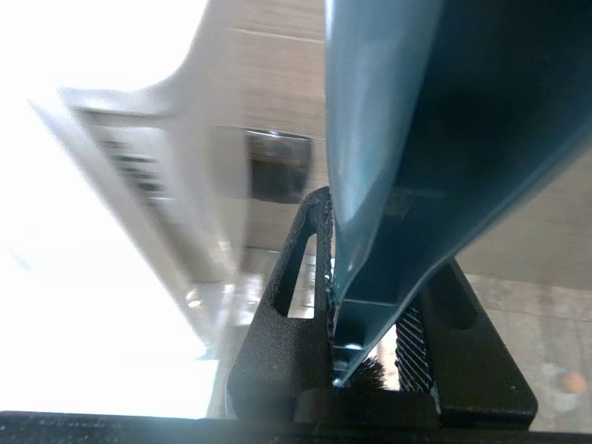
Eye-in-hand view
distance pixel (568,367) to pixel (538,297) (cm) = 16.9
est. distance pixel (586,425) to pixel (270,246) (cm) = 77.9
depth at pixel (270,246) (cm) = 95.4
